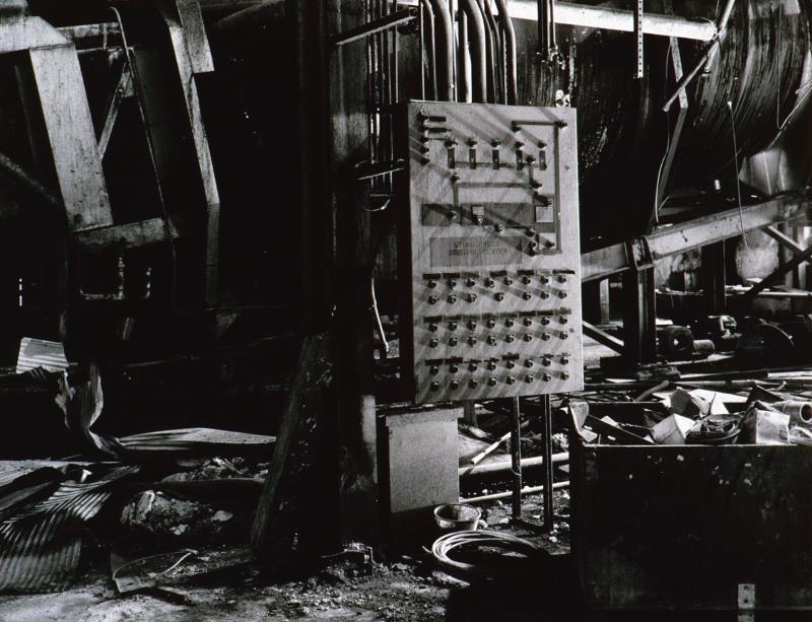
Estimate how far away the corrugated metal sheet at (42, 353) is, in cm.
542.2
